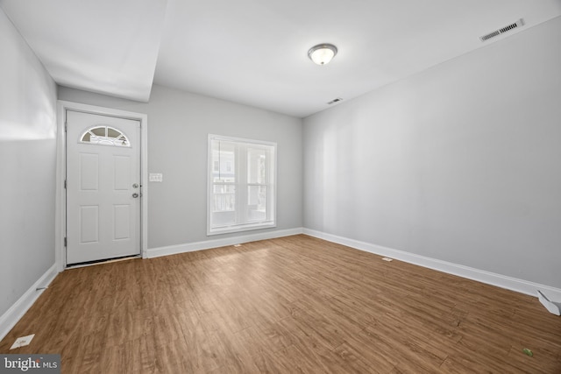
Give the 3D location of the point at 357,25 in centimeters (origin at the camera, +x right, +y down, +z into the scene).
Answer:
(84, -177, 242)

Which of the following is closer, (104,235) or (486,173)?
(486,173)

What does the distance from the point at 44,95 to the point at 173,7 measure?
6.43 feet

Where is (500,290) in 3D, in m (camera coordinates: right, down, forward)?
(2.55, 1.20, 2.56)

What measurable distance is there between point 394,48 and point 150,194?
4227 mm

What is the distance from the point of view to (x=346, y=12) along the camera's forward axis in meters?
2.25

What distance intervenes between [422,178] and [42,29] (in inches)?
188

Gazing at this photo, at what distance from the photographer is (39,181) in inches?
99.8

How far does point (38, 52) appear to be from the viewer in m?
2.40

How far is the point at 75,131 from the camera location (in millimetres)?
3273

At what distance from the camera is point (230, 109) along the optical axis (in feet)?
14.9

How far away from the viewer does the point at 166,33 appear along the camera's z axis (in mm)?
2514

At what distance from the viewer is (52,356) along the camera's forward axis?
1.54m

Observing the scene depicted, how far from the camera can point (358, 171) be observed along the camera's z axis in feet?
14.2

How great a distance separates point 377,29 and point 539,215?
8.98 ft

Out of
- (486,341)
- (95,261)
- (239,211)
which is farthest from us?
(239,211)

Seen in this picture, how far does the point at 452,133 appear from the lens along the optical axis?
3061 millimetres

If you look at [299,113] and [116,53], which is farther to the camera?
[299,113]

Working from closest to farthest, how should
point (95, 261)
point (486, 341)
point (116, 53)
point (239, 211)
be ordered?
point (486, 341)
point (116, 53)
point (95, 261)
point (239, 211)

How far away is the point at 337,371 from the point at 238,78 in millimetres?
3807

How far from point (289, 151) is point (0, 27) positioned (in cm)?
447

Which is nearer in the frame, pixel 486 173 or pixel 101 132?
pixel 486 173

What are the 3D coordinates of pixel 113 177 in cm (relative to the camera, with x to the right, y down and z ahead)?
(-265, -15, 351)
